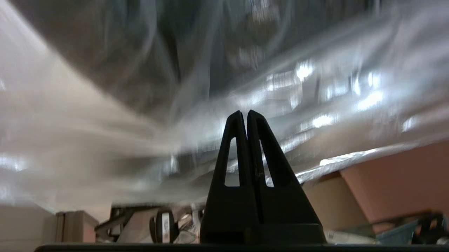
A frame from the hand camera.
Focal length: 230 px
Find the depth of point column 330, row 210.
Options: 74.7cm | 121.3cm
121.3cm
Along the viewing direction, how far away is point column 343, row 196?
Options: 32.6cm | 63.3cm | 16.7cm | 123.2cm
123.2cm
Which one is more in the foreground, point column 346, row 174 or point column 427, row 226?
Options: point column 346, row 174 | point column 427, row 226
point column 427, row 226
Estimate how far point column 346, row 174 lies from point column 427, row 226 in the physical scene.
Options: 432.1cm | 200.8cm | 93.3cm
93.3cm
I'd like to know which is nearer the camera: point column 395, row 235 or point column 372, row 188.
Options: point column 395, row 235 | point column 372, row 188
point column 395, row 235
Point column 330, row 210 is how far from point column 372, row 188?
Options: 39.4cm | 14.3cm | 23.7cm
23.7cm
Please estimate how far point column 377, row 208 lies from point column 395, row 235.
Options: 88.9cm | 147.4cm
88.9cm
